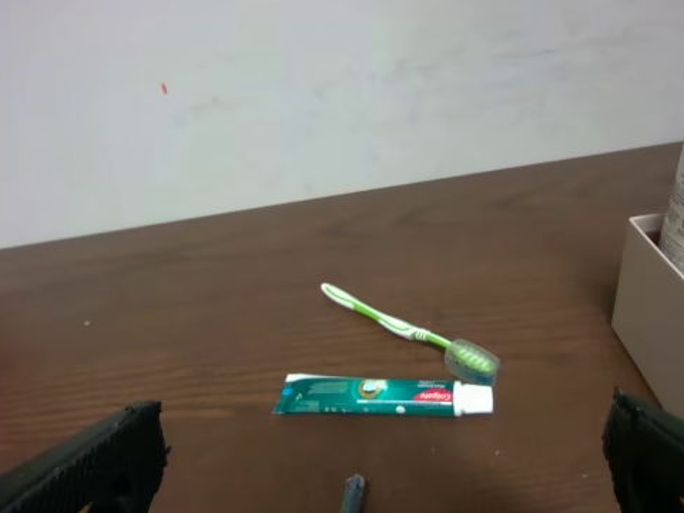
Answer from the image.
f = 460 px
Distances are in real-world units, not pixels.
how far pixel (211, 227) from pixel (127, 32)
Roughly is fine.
9 in
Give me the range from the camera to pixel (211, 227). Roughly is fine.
24 in
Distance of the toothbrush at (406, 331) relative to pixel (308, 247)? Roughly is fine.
8 in
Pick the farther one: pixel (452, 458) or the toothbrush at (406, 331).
the toothbrush at (406, 331)
